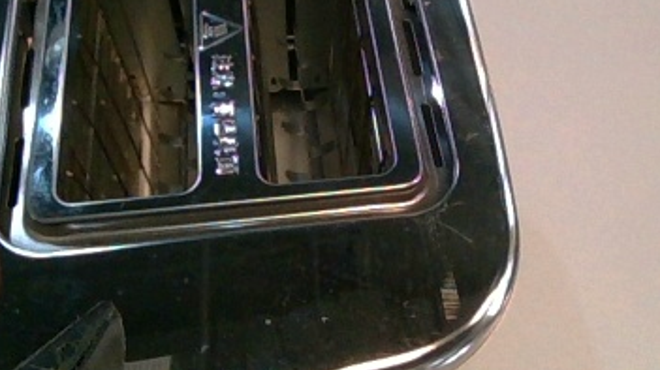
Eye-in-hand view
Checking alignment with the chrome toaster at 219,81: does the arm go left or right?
Left.
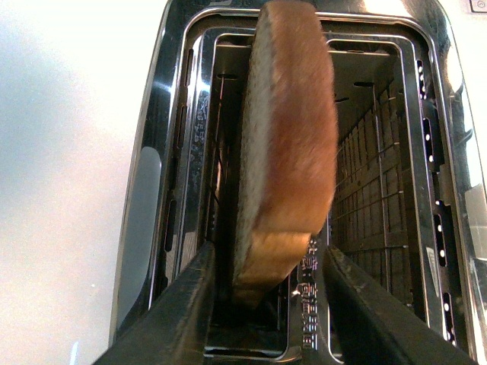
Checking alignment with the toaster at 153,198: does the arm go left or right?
Left.
